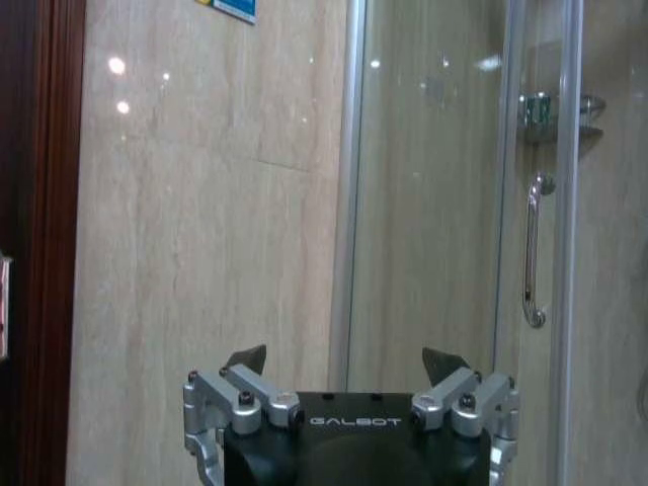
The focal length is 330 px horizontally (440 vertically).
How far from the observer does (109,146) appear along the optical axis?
1.734 ft

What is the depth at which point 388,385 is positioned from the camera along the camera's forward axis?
0.632m

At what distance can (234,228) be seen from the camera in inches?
24.99

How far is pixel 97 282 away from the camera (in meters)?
0.525

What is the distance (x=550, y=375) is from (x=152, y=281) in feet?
2.014

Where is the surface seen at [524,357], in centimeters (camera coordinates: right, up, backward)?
(26.0, -11.3, -43.4)

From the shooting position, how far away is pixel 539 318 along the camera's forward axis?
1.390ft

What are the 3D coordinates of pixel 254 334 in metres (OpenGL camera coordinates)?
(-0.151, -0.136, -0.660)

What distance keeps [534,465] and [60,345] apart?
68.3cm

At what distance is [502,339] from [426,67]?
0.376m

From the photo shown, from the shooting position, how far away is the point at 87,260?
51.7cm

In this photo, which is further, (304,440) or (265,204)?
(265,204)

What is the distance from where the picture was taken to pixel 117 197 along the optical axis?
53.6 cm

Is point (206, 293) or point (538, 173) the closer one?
point (538, 173)

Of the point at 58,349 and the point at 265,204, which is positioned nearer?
the point at 58,349

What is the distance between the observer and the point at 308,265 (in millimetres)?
719

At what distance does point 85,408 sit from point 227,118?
439mm

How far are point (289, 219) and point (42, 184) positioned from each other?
0.401 meters

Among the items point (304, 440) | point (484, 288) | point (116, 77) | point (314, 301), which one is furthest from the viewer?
point (314, 301)

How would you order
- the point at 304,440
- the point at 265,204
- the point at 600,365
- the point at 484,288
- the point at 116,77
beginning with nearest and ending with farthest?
the point at 304,440
the point at 484,288
the point at 116,77
the point at 265,204
the point at 600,365

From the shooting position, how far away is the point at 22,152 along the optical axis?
520 millimetres

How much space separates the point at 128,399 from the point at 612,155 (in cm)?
115.5

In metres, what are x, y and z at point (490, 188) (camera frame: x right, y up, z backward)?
(0.235, 0.061, -0.479)
